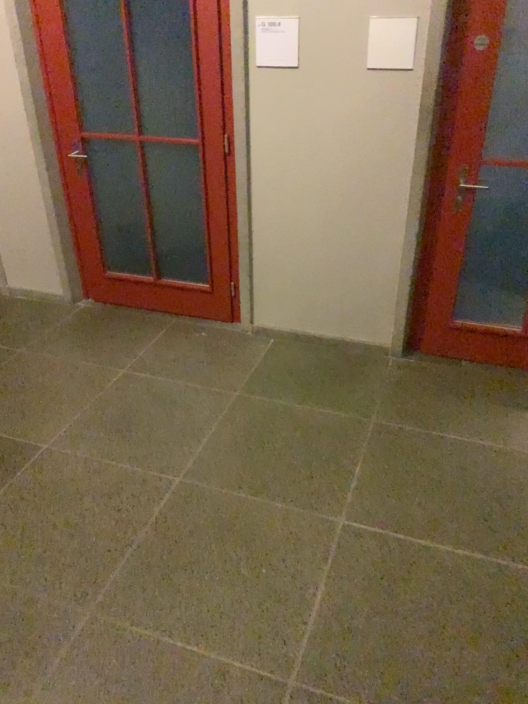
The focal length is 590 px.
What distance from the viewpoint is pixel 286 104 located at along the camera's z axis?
293cm

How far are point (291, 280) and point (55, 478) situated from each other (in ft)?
5.52

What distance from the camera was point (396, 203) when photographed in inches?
118

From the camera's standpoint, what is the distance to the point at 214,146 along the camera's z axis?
319 cm

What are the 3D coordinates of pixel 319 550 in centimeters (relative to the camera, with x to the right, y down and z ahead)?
(21, 78, 221)

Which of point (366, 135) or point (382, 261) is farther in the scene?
point (382, 261)

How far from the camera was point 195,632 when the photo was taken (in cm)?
194

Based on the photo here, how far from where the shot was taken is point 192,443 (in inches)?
109

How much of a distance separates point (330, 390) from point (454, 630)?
138 centimetres

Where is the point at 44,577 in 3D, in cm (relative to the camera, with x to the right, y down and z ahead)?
(-79, 85, 212)

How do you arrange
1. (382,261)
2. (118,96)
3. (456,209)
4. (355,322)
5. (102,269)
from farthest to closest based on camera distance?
1. (102,269)
2. (118,96)
3. (355,322)
4. (382,261)
5. (456,209)

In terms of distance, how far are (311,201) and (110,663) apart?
232 cm

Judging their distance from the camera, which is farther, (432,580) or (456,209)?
(456,209)

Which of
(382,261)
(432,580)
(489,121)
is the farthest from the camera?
(382,261)

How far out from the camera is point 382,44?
2660 mm

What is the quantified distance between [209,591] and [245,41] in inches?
97.0

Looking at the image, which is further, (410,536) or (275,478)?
(275,478)

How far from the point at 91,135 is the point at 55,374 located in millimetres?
1504

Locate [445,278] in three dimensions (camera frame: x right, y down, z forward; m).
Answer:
(0.99, -0.36, 3.18)

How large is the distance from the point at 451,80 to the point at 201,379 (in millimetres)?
1923

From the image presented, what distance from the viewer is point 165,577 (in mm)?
2123

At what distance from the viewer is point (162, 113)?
10.9 ft

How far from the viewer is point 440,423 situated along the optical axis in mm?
2838
